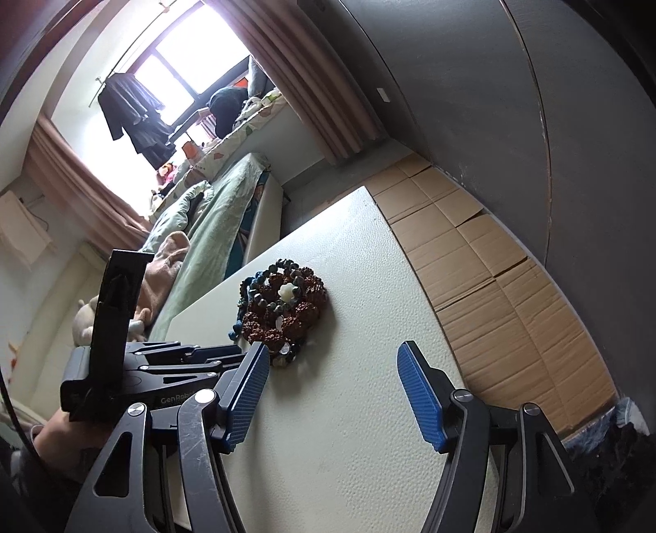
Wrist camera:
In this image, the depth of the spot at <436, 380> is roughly 80 millimetres.
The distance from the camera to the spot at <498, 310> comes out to 522 millimetres.
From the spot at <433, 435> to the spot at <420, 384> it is 21 millimetres.
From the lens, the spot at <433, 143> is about 851 millimetres away.
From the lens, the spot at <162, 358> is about 186 millimetres away.
